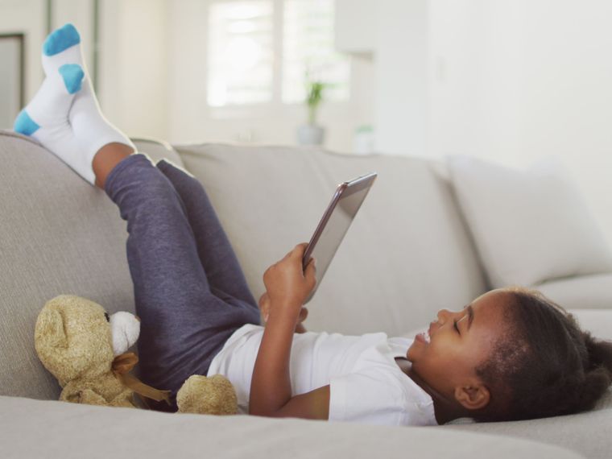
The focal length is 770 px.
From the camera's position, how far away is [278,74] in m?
5.72

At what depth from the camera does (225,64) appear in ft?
19.4

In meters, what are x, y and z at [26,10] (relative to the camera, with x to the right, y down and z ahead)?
(-2.05, -1.60, 5.58)

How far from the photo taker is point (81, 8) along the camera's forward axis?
550 centimetres

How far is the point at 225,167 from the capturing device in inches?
63.4

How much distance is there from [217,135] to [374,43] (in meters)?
2.09

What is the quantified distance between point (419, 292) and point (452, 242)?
40cm

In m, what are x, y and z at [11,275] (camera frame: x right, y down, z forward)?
(-0.39, 0.06, 1.00)

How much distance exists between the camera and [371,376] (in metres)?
0.96

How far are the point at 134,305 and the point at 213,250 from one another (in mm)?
181

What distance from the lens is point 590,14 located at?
14.5 feet

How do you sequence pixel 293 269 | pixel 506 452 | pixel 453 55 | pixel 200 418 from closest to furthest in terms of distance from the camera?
pixel 506 452 → pixel 200 418 → pixel 293 269 → pixel 453 55

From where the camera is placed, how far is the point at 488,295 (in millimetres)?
1016

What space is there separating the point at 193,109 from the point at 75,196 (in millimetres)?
4932

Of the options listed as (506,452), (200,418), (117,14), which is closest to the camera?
(506,452)

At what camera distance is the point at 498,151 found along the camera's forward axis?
447cm

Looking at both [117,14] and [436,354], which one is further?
[117,14]

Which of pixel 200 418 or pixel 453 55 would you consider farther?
pixel 453 55

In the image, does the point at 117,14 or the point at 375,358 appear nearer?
the point at 375,358

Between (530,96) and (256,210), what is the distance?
133 inches

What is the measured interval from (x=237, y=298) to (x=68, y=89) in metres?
0.47

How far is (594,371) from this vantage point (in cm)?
93

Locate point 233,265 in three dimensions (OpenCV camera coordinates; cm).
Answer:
(-13, 6, 133)
